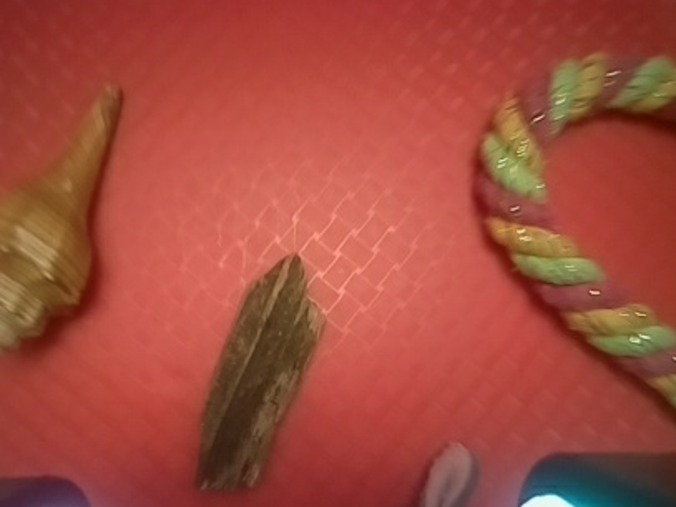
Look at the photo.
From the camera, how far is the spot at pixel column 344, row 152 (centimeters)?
The depth is 17.3 cm.
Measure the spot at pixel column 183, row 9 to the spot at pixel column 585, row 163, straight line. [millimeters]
I'd say 136 mm.
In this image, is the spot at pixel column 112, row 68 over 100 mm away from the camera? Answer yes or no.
yes
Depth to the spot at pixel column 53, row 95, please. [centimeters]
17.0 cm or so.
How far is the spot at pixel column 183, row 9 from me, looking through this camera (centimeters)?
The depth is 17.6 cm.
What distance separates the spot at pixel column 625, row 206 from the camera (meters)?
Approximately 0.176 m.
